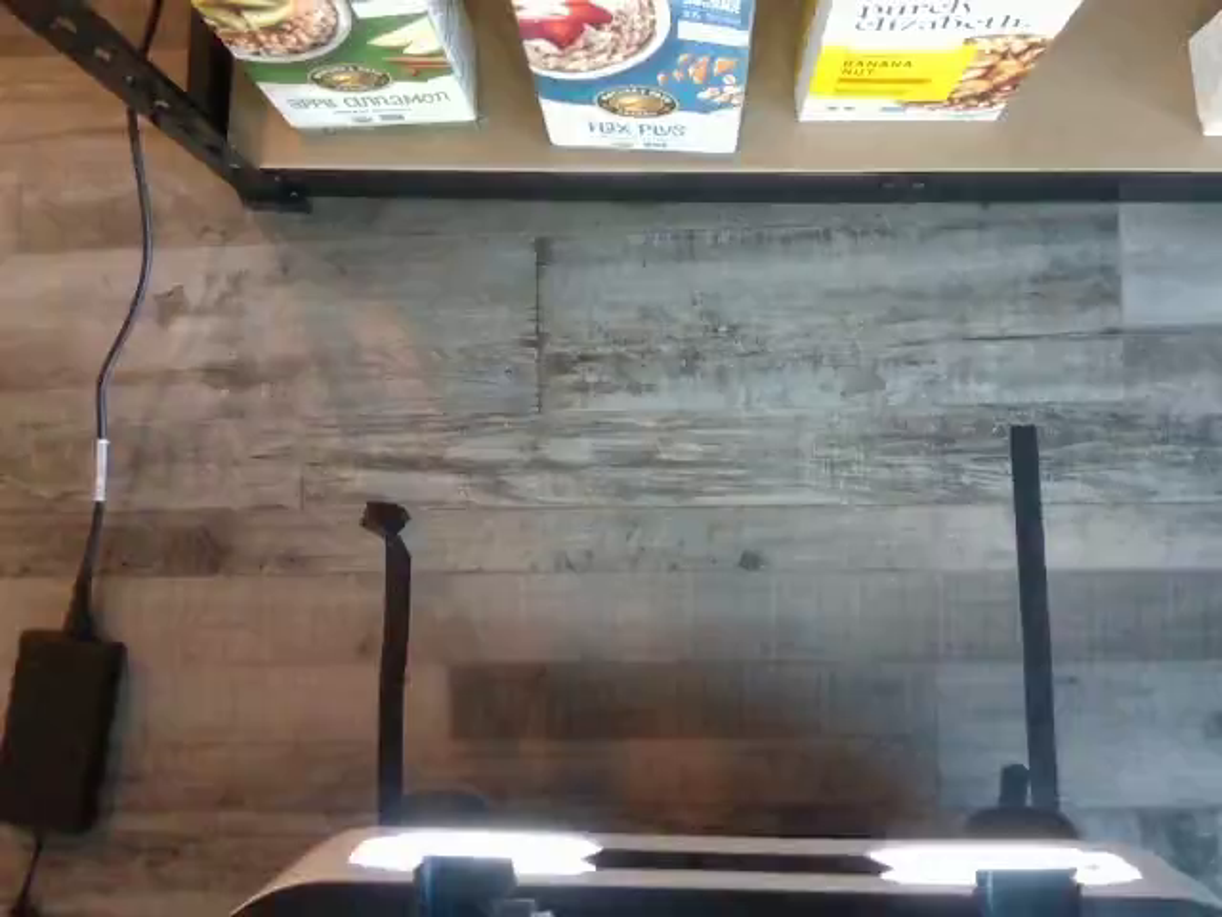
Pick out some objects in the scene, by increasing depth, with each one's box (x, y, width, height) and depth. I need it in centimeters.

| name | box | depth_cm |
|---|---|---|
| blue cereal box | [512, 0, 242, 153] | 66.3 |
| white box | [796, 0, 287, 120] | 67.0 |
| white box | [193, 0, 282, 128] | 68.4 |
| black power adapter | [0, 630, 126, 207] | 84.7 |

